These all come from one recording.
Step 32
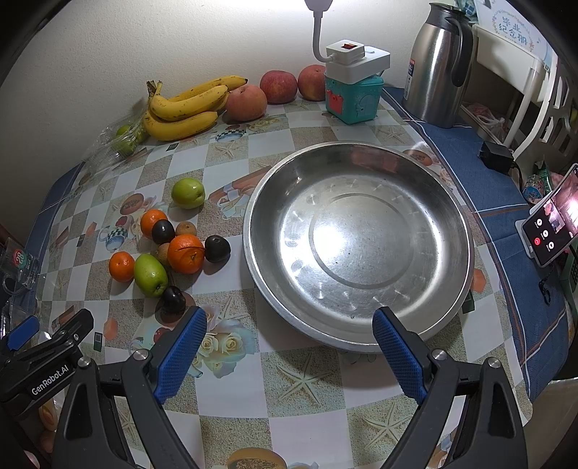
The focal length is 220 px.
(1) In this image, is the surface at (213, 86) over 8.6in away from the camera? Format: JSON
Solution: {"result": true}
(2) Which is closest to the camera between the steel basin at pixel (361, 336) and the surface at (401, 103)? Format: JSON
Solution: {"result": "steel basin at pixel (361, 336)"}
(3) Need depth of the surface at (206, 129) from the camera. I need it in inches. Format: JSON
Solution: {"result_in": 14.2}
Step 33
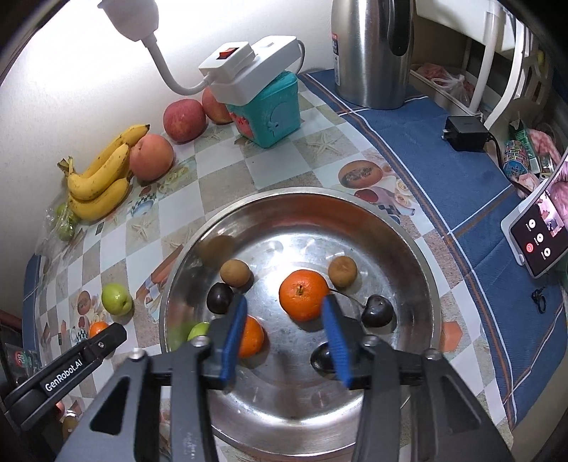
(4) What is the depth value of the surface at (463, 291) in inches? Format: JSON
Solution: {"result_in": 6.1}
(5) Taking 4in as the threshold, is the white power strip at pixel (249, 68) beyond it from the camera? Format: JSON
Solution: {"result": true}
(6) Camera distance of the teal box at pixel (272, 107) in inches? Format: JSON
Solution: {"result_in": 8.4}
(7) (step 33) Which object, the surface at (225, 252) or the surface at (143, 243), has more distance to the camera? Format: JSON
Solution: {"result": "surface at (143, 243)"}
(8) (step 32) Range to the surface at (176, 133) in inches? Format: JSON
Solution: {"result_in": 13.2}
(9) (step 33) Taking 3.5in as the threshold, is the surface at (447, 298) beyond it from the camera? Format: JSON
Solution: {"result": true}
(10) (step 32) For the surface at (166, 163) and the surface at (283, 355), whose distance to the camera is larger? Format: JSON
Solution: {"result": "surface at (166, 163)"}
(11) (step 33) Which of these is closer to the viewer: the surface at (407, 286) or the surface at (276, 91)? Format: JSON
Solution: {"result": "surface at (407, 286)"}
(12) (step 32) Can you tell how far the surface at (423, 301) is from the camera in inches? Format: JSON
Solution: {"result_in": 7.2}
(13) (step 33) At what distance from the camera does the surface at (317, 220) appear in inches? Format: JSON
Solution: {"result_in": 7.9}
